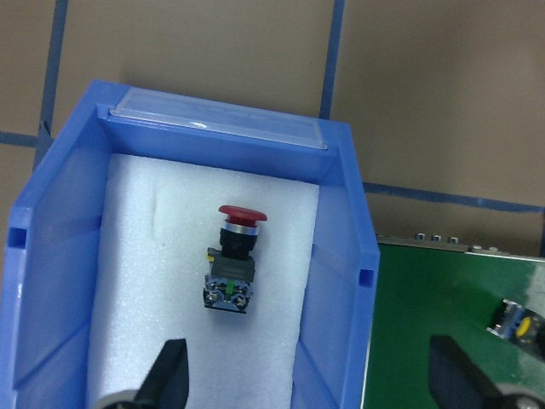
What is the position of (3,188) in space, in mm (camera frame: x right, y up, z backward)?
(-228, 15, -332)

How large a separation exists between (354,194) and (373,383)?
151 mm

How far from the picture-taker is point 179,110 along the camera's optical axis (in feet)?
0.959

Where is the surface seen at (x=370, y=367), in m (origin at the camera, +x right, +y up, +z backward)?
(0.073, -0.124, -0.302)

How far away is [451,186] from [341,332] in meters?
0.216

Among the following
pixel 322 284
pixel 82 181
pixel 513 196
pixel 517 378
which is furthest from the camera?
pixel 513 196

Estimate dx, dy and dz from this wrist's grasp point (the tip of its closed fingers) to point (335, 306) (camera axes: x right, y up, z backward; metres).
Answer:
(0.028, -0.009, -0.102)

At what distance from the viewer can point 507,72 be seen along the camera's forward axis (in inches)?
15.40

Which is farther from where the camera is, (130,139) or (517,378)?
(517,378)

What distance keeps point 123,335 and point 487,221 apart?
353 millimetres

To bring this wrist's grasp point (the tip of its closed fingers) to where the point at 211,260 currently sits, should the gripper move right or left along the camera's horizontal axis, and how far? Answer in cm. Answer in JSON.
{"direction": "left", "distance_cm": 6.0}

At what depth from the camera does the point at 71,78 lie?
0.336m

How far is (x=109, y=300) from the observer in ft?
1.035

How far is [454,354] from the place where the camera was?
12.9 centimetres

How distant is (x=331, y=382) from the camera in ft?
0.830

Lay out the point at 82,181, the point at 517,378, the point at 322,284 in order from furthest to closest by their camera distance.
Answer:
the point at 517,378
the point at 322,284
the point at 82,181

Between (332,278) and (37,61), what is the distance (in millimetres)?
302

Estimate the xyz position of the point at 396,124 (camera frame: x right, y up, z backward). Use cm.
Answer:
(11.6, 7.7, -37.7)

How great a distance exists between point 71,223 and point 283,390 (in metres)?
0.216

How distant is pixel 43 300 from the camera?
23.5 centimetres

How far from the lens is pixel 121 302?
31.6cm

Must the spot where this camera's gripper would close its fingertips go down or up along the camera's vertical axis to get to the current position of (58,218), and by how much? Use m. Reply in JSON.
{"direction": "up", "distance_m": 0.050}

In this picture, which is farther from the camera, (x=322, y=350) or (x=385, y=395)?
(x=385, y=395)

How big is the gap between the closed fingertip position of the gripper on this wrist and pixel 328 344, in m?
0.116

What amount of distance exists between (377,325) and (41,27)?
0.368 m

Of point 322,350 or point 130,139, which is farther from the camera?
point 130,139

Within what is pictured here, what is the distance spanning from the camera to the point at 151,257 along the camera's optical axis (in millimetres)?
319
